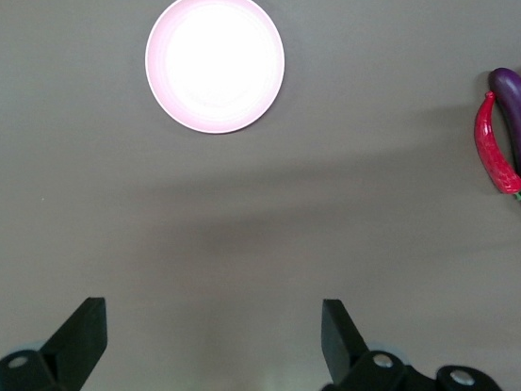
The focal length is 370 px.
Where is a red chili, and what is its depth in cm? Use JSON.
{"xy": [496, 148], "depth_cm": 53.3}
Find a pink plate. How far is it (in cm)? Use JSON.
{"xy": [214, 62], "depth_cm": 53.2}
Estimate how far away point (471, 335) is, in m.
0.618
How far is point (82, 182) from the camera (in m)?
0.578
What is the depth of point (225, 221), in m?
0.586
